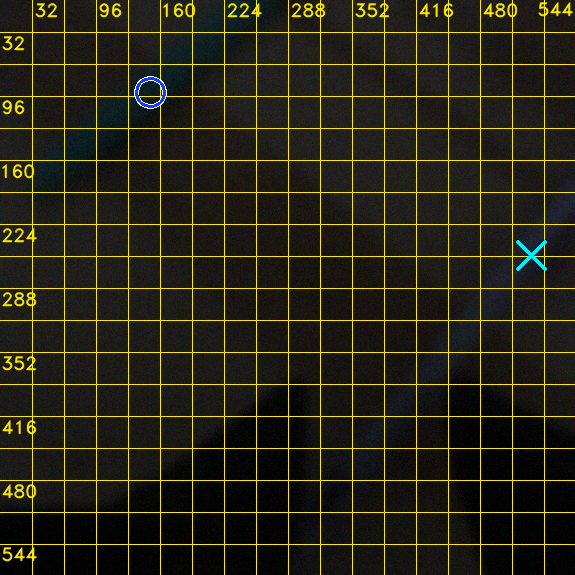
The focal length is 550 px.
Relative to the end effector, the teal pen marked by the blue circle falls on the left.
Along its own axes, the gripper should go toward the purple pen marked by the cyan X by 35 mm right and 25 mm up.
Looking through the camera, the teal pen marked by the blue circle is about 135 mm away.
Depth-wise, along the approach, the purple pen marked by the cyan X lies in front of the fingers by 24 mm.
